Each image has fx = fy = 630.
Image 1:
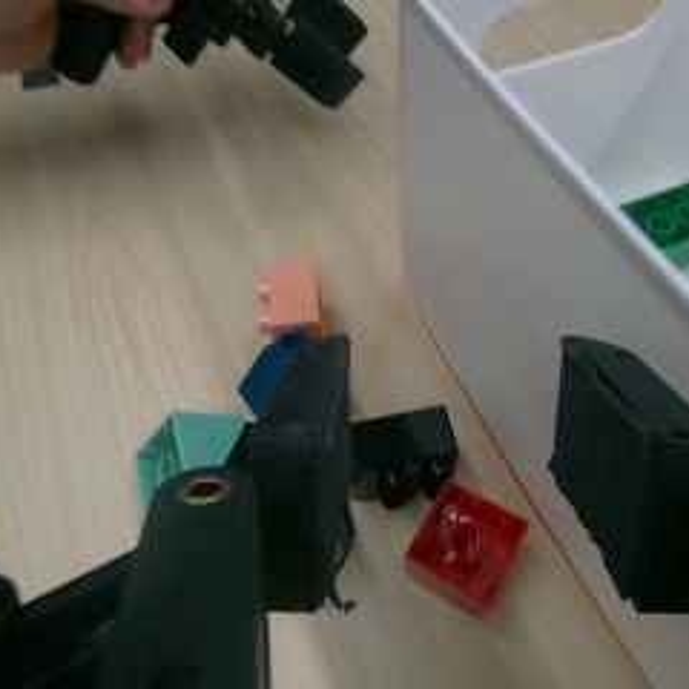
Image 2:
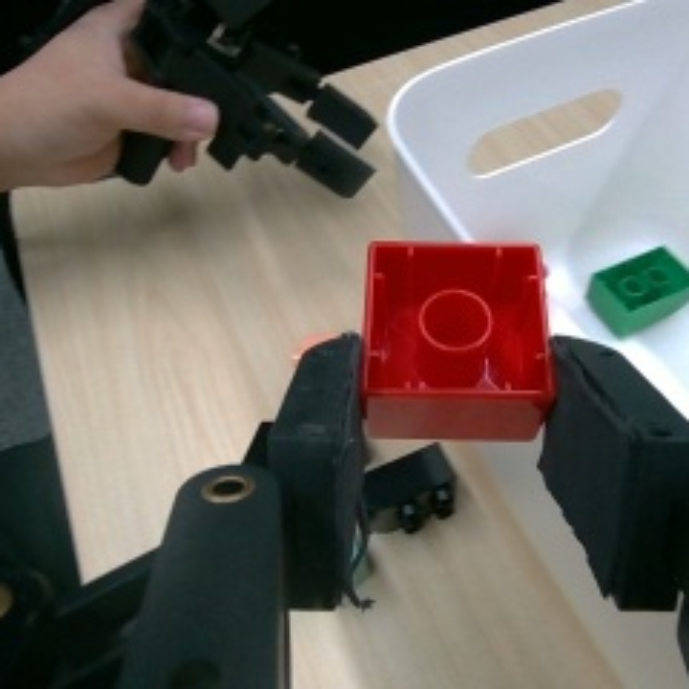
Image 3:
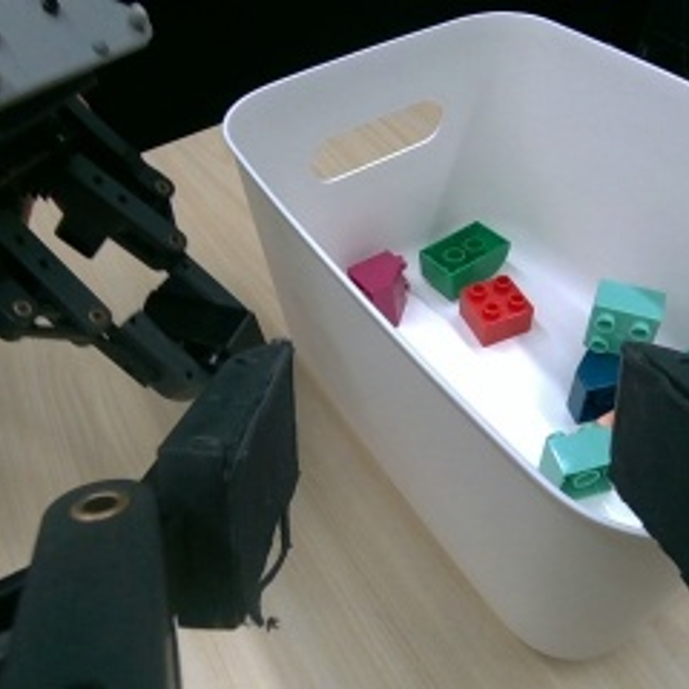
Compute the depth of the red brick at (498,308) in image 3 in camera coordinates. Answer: 352 millimetres
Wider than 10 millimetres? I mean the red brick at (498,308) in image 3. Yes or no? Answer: yes
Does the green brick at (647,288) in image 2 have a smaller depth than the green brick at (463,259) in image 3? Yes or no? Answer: yes
